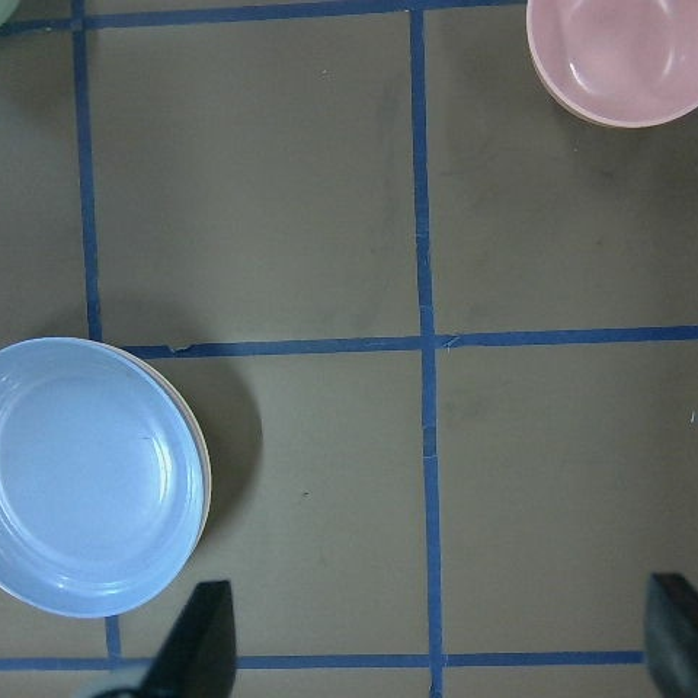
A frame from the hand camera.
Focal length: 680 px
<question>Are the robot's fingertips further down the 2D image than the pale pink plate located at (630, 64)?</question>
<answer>Yes.</answer>
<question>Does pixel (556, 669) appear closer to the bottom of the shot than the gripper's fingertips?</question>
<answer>Yes.</answer>
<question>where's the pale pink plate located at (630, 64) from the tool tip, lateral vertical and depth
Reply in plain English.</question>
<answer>The move is 15.7 cm right, 21.9 cm up and 33.5 cm forward.</answer>
